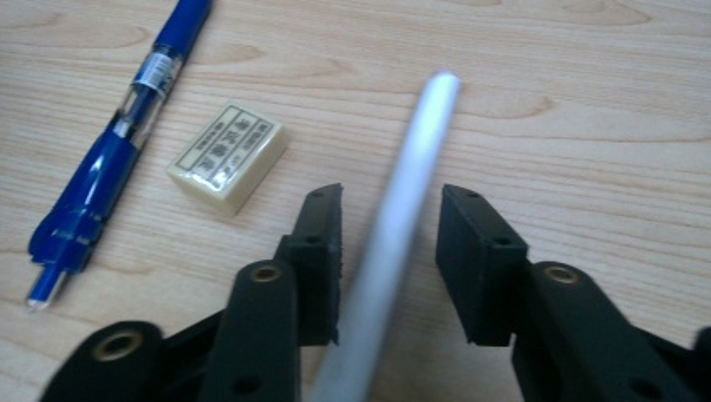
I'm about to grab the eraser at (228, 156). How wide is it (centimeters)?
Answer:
2.3
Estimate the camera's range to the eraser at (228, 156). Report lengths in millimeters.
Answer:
110
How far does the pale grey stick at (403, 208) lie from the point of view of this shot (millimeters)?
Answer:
112
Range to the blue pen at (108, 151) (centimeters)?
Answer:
11.4
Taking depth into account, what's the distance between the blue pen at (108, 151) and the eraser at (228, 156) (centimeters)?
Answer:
4.0
